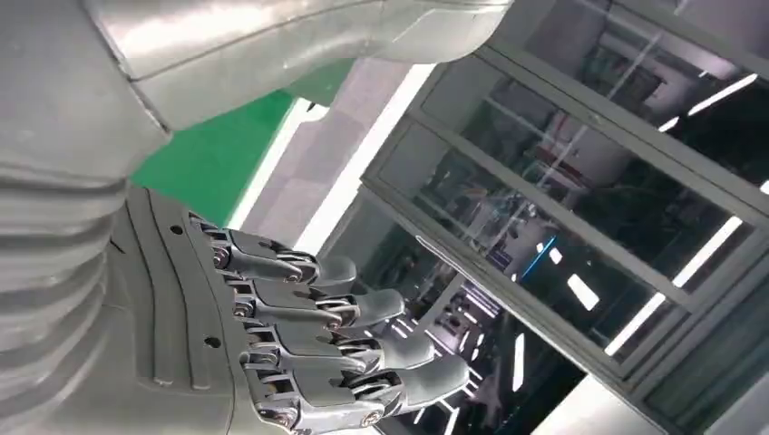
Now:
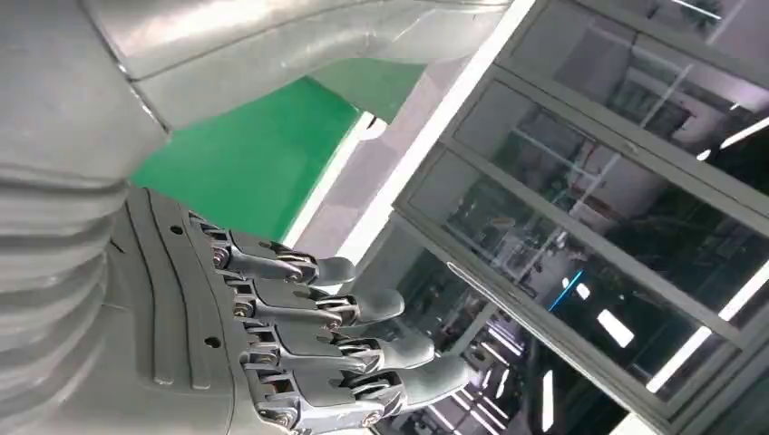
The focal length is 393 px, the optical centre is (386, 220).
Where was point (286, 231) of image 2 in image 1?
[228, 219]
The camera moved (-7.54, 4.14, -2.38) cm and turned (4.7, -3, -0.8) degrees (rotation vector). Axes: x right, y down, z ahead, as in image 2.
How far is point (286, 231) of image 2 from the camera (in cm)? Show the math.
In image 1: (228, 219)
Lens distortion: small
Without the rotation = (228, 219) rotated by (-4.7, 3, 0.8) degrees = (251, 249)
Shift in x = 251 - 286 = -35 px
Pixels from centre = 251 - 386 = -135 px
Depth = (focal length · move right - pixels from centre · move ahead) / shift = (393 · (-7.54) - (-135) · (-2.38)) / (-35) = (-2963.22 - 321.3) / (-35) = -3284.52 / (-35) = 93.8 cm
